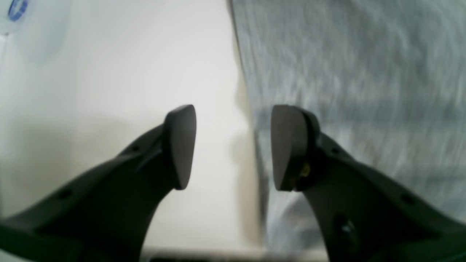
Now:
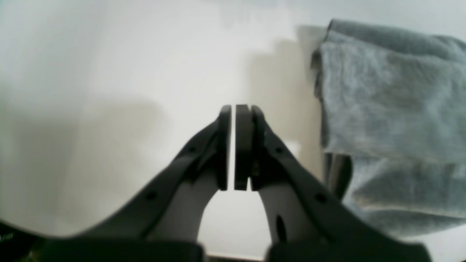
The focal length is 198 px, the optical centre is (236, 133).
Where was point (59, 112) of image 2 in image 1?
[90, 150]
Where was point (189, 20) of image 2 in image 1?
[177, 65]
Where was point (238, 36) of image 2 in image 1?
[216, 72]
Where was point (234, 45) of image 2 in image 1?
[213, 79]
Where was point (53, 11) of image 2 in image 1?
[80, 74]
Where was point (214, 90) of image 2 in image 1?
[202, 117]
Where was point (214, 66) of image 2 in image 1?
[200, 99]
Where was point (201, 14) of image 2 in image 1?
[185, 58]
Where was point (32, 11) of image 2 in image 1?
[65, 77]
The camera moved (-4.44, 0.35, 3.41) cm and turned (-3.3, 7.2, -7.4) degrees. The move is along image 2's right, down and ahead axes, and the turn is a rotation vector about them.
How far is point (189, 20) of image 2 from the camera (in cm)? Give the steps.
In image 1: (177, 65)
Lens distortion: small
With the camera's turn undone = (177, 65) rotated by (3.3, -7.2, 7.4) degrees = (158, 39)
Disparity in x = 158 − 189 = -31 px
Pixels from centre = 158 − 236 = -78 px
Depth = (focal length × move right − pixels from centre × move ahead) / disparity = (198 × (-4.44) − (-78) × 3.41) / (-31) = (-879.12 − (-265.98)) / (-31) = -613.14 / (-31) = 19.8 cm
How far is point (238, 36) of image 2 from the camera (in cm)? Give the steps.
In image 1: (216, 72)
Lens distortion: small
With the camera's turn undone = (216, 72) rotated by (3.3, -7.2, 7.4) degrees = (199, 54)
Disparity in x = 199 − 238 = -39 px
Pixels from centre = 199 − 236 = -37 px
Depth = (focal length × move right − pixels from centre × move ahead) / disparity = (198 × (-4.44) − (-37) × 3.41) / (-39) = (-879.12 − (-126.17)) / (-39) = -752.95 / (-39) = 19.3 cm
